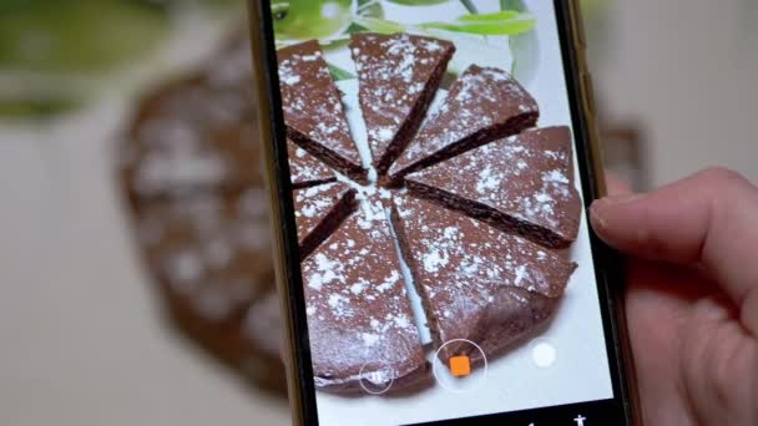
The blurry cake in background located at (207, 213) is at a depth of 63 centimeters.
